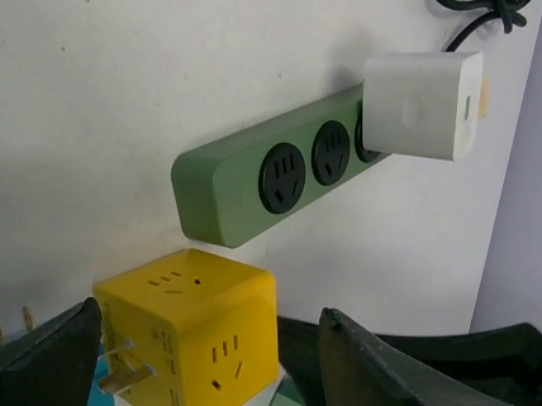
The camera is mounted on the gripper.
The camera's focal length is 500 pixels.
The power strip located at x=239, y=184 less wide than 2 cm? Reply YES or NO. NO.
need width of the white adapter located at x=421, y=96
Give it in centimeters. 6.2
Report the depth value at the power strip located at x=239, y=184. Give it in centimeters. 23.6
